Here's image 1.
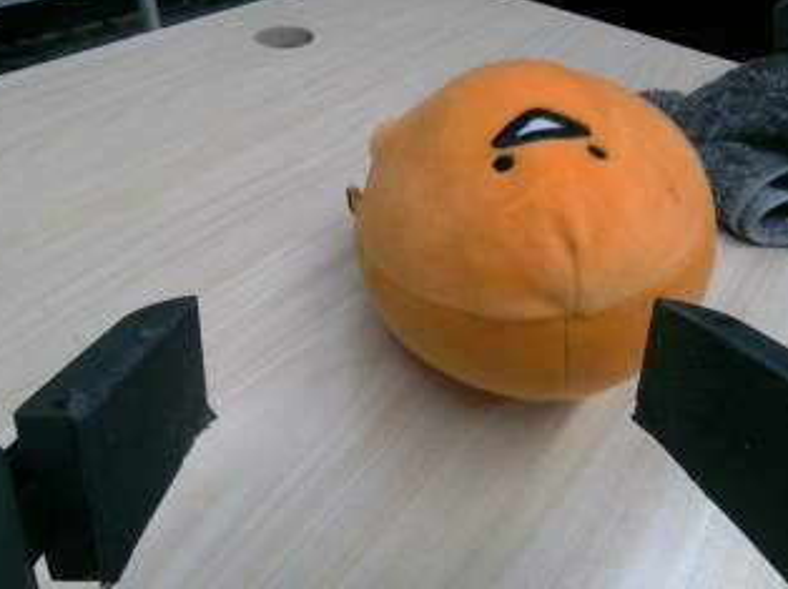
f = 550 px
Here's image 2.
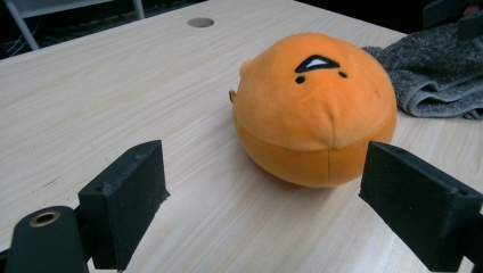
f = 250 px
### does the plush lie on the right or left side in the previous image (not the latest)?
Right.

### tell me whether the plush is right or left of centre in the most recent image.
Right.

